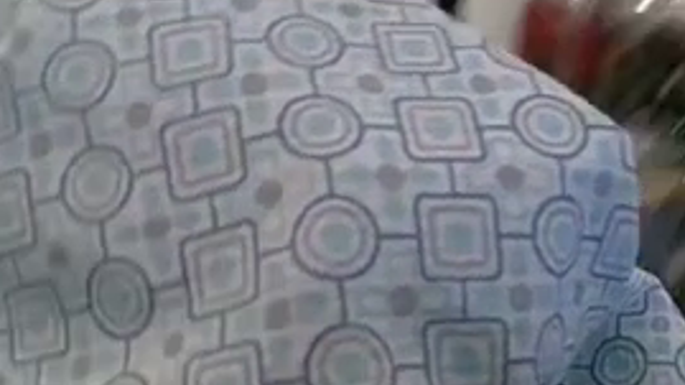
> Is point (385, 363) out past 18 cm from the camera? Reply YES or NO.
NO.
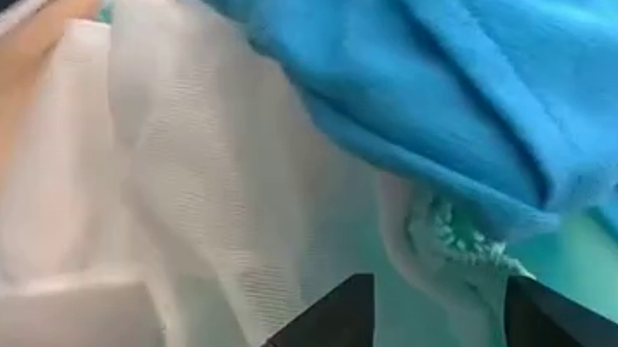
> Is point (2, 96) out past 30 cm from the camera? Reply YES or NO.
YES.
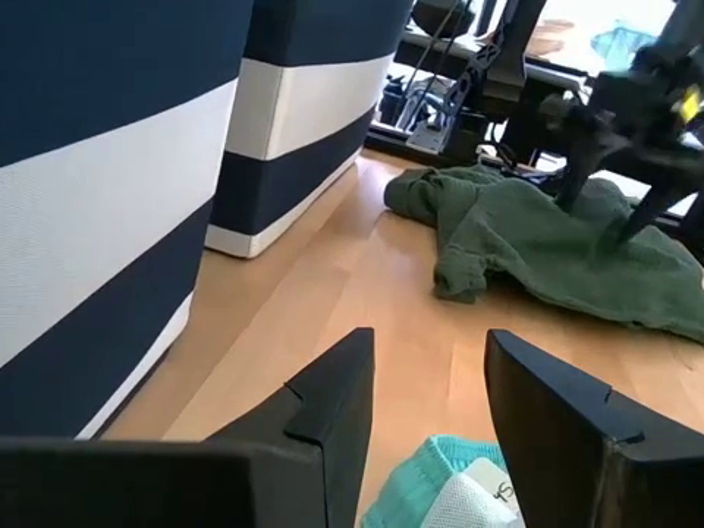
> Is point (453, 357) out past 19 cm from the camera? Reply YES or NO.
YES.
